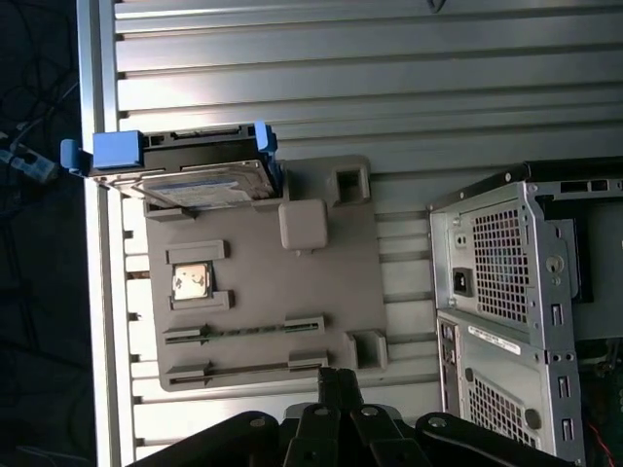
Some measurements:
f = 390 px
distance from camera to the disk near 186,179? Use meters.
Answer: The depth is 0.24 m.
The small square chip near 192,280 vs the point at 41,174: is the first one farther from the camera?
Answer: No.
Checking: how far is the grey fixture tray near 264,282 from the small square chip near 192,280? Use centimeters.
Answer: Looks like 7 cm.
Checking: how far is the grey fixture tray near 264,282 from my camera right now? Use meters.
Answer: It's 0.37 m away.
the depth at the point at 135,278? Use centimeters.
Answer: Maybe 38 cm.
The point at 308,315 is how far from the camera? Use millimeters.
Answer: I'd say 359 mm.
